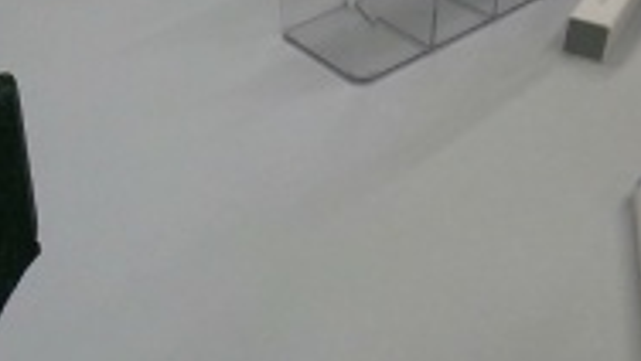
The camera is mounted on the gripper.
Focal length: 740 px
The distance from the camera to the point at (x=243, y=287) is 235 millimetres.
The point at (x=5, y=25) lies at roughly 366 millimetres from the camera.
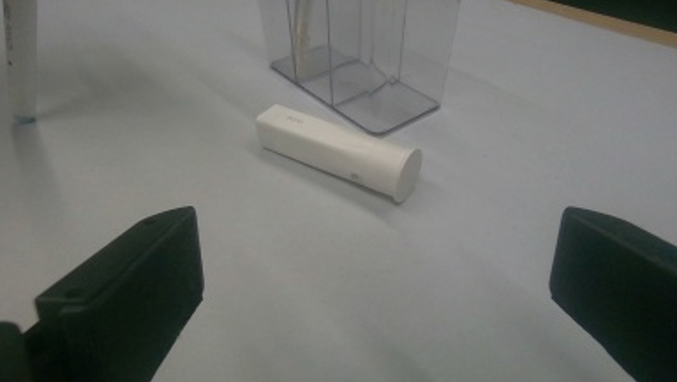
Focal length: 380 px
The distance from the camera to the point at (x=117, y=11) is 390 millimetres.
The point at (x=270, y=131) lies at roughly 203 millimetres from the camera.
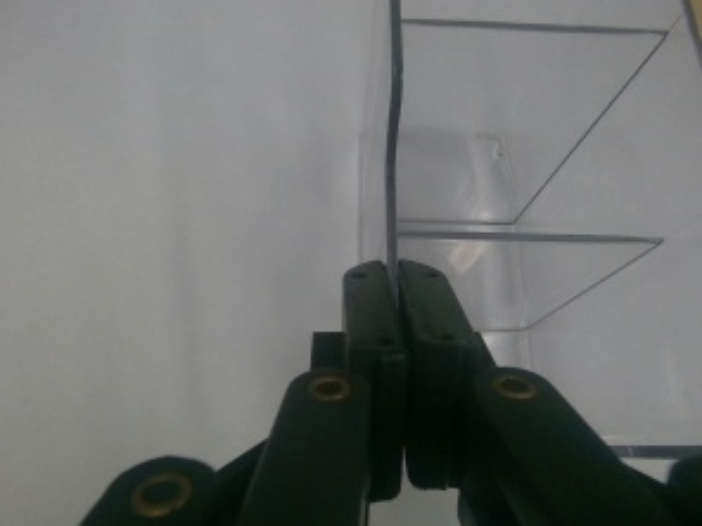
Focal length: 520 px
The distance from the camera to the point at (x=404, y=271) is 98 millimetres.
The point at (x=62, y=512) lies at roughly 137 millimetres from the camera.
